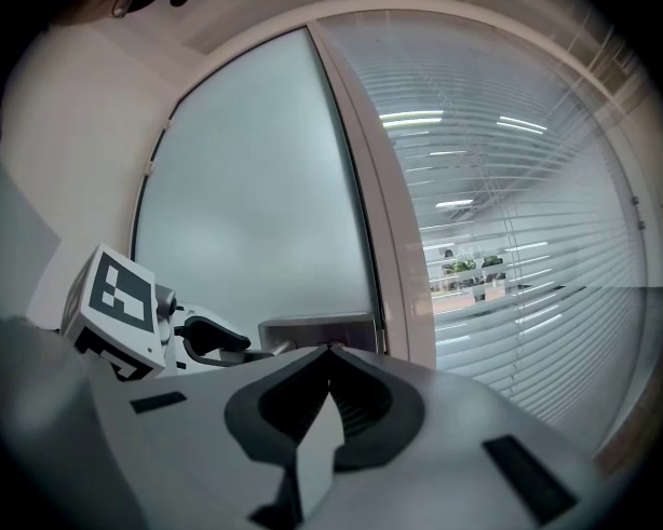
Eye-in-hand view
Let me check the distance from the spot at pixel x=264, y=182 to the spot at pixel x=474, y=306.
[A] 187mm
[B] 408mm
[B] 408mm
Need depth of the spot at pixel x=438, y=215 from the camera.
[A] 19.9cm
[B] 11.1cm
[A] 19.9cm
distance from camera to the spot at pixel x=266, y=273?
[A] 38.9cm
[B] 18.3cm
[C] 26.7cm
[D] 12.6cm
[C] 26.7cm
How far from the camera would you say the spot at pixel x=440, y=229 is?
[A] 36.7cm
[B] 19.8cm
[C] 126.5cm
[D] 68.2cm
[B] 19.8cm
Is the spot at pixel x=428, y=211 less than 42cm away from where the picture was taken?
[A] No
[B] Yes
[B] Yes
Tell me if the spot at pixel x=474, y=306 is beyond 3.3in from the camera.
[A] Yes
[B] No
[A] Yes
